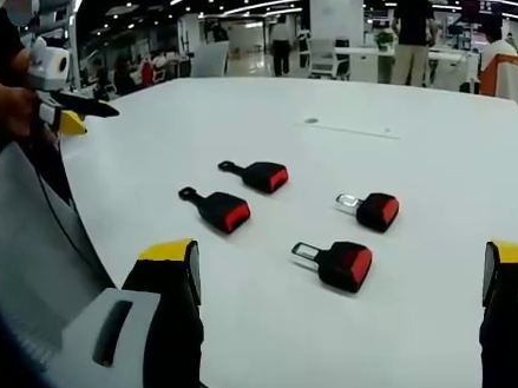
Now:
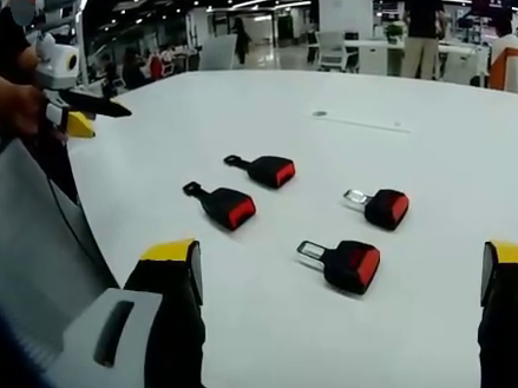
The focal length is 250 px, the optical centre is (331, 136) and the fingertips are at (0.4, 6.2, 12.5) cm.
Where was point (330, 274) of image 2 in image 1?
[325, 274]
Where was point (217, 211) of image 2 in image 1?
[213, 215]
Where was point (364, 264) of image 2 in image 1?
[356, 264]
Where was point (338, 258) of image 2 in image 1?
[331, 259]
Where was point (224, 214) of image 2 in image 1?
[220, 217]
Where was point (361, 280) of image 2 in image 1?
[354, 279]
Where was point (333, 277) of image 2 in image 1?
[327, 277]
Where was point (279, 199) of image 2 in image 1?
[272, 204]
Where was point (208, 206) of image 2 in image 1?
[203, 211]
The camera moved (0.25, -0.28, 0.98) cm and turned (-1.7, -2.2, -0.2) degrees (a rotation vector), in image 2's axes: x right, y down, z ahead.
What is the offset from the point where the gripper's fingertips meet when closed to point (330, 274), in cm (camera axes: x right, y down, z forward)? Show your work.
In image 1: (325, 274)
Lens distortion: too large to triangulate
Depth by eye: about 21.8 cm
Right of the camera: about -0.1 cm
Down from the camera: about 13.5 cm
From the fingertips = (right, down, depth) - fingertips = (-0.1, 13.5, 21.8) - (0.4, 6.2, 12.5) = (-0.5, 7.3, 9.3) cm
Would closing now pinch that exact spot? no
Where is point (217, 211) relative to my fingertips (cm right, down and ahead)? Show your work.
In image 1: (213, 215)
Lens distortion: too large to triangulate
Depth by eye: about 29.0 cm
Right of the camera: about -14.8 cm
Down from the camera: about 9.8 cm
From the fingertips = (right, down, depth) - fingertips = (-14.8, 9.8, 29.0) - (0.4, 6.2, 12.5) = (-15.2, 3.6, 16.5) cm
Would closing now pinch that exact spot? no
